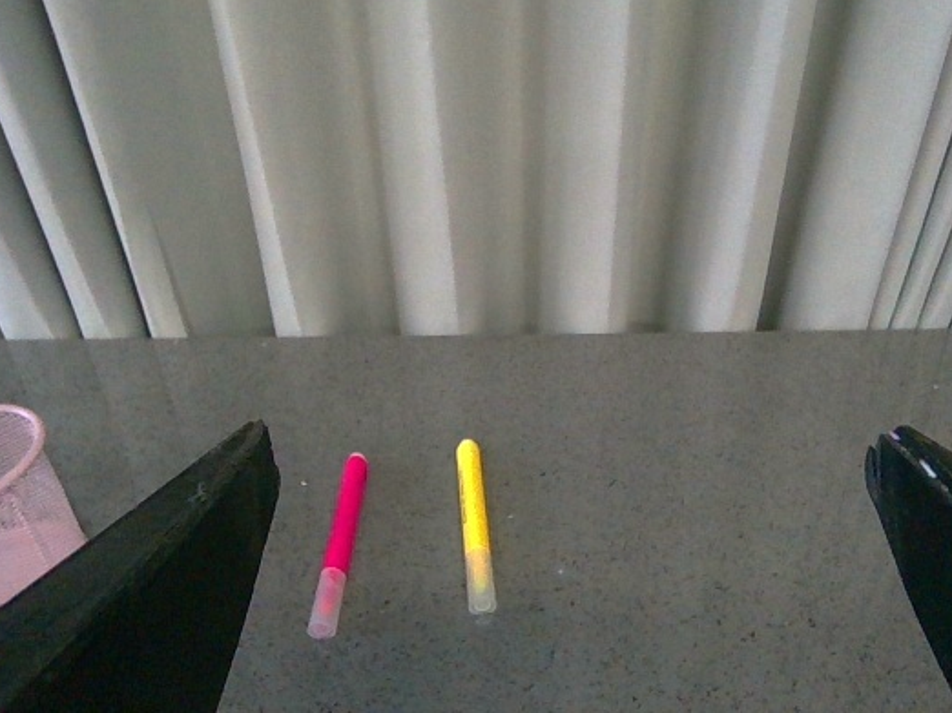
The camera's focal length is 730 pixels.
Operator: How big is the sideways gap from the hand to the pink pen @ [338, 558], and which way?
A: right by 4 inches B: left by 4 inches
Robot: B
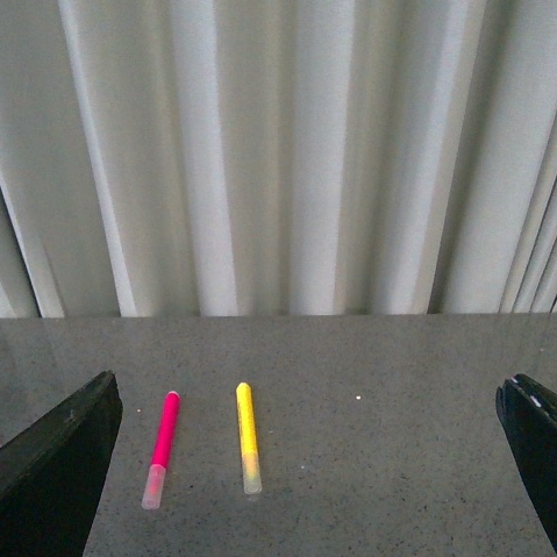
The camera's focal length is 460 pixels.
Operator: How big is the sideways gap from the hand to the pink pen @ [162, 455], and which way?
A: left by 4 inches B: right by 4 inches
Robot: A
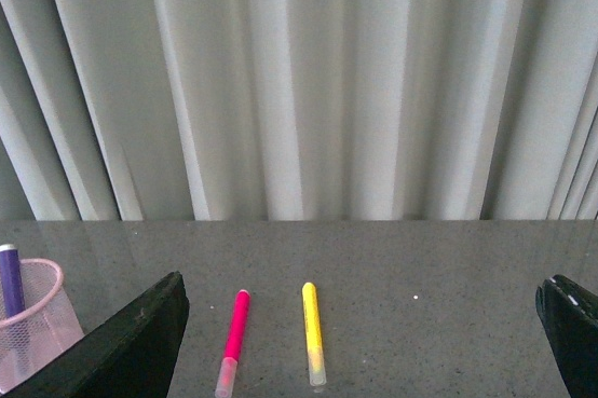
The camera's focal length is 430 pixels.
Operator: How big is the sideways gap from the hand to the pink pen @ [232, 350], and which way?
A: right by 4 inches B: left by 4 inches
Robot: B
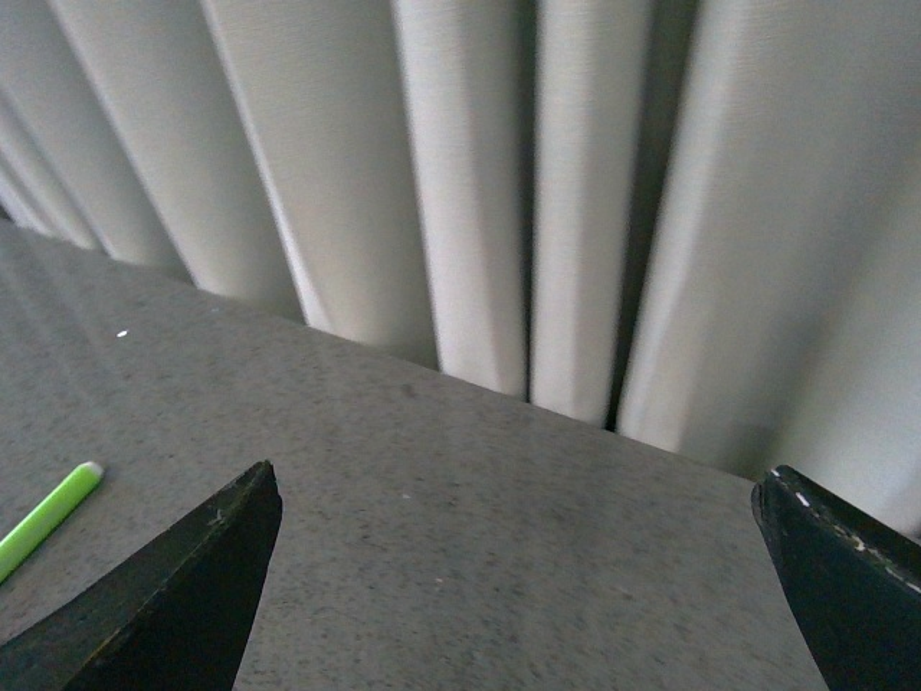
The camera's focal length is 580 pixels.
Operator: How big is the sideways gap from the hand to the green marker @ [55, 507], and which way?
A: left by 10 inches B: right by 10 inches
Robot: A
